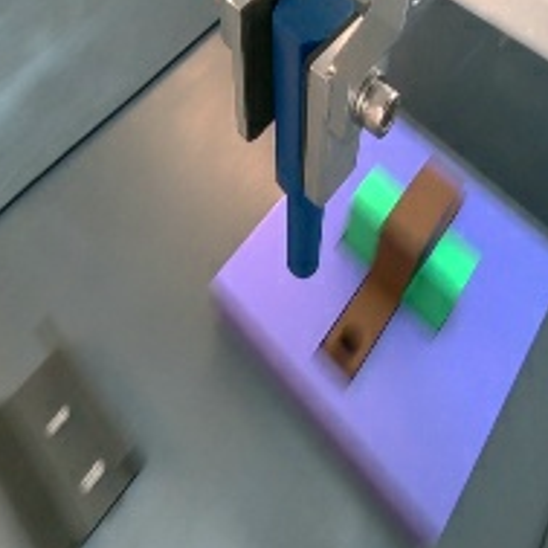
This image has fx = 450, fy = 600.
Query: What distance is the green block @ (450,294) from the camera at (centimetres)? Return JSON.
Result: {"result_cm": 34.4}
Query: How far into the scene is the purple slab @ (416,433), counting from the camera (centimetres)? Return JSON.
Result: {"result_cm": 35.2}
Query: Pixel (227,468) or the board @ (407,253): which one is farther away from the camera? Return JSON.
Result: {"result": "pixel (227,468)"}
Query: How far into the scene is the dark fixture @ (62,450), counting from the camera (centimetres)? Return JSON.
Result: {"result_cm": 38.3}
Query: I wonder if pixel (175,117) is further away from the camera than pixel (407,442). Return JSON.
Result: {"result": true}
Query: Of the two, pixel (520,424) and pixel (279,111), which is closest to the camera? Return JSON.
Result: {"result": "pixel (279,111)"}
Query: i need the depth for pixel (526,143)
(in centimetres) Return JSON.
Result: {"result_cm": 46.0}
